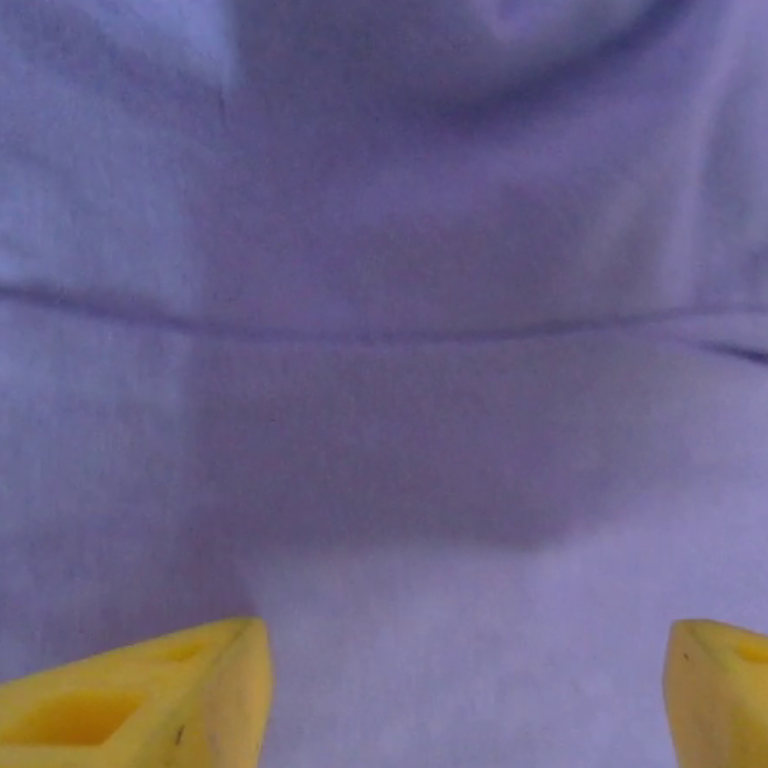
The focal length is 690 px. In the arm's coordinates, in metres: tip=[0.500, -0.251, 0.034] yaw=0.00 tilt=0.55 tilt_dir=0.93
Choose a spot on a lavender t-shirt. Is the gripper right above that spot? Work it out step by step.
Lavender t-shirt: pixel (385, 315)
Spot straight below the gripper: (441, 583)
Error right in the image ≈ -0.009 m
Error up in the image ≈ 0.040 m
Image right, in the arm's axes = (cos(yaw), sin(yaw)) = (cos(0.00), sin(0.00)) = (1.000, 0.000)
Image up, in the arm's axes = (-sin(yaw), cos(yaw)) = (0.000, 1.000)
Move = error right × image right + error up × image up = -0.009 × (1.000, 0.000) + 0.040 × (0.000, 1.000) = (-0.009, 0.040) m
Goal = tip + move = (0.500, -0.251) + (-0.009, 0.040) = (0.491, -0.211) m
Distance to move = √((-0.009)² + 0.040²) = 0.041 m
Lined up (within 0.02 m)? 0.041 ≥ 0.02, so no
